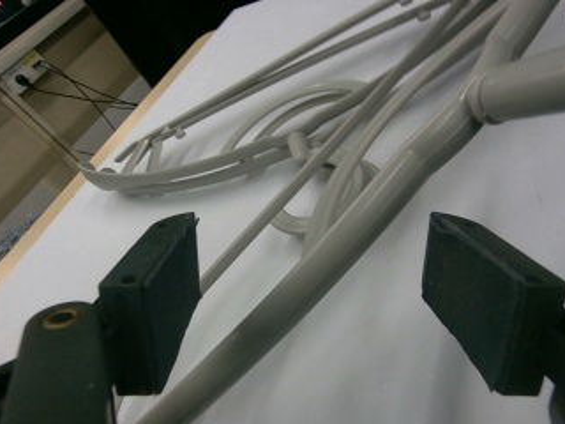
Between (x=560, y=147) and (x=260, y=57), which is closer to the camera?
(x=560, y=147)

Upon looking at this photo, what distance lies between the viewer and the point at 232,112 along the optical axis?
0.398 m

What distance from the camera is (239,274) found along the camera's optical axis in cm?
24.5

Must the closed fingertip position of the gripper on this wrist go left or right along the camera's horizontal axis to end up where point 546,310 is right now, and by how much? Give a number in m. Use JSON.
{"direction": "right", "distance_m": 0.037}

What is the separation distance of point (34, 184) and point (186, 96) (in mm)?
1369

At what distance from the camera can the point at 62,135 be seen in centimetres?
154.9

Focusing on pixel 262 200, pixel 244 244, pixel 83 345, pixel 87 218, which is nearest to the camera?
pixel 83 345

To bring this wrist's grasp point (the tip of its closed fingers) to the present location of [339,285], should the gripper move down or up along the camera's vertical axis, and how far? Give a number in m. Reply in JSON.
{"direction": "down", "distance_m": 0.032}

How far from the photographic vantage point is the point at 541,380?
0.072 m

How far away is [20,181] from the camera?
4.886 ft

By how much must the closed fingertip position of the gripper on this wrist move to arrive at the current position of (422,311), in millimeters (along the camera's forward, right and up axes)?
(65, 56, -39)

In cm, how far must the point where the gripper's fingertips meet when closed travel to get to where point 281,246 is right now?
13.2

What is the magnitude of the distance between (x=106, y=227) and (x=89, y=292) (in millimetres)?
76

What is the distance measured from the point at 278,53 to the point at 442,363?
37.9cm

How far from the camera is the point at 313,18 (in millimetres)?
460

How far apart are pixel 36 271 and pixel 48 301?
6.2cm

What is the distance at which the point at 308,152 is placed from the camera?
0.825ft

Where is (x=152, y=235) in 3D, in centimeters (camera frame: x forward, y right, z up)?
(9.1, -3.1, -0.6)

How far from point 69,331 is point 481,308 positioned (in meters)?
0.078

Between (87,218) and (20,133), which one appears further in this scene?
(20,133)

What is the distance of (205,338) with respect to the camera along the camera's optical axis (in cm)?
22.4

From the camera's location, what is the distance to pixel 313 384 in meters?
0.178

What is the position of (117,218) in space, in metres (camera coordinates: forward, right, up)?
(0.360, -0.156, -0.006)

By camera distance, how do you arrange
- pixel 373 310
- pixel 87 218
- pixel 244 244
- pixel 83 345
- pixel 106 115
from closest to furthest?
pixel 83 345, pixel 373 310, pixel 244 244, pixel 87 218, pixel 106 115

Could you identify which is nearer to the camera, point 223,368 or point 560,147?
point 223,368

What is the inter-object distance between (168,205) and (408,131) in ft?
0.673

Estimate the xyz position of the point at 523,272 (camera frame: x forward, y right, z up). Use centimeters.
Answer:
(7.0, 4.4, -1.1)
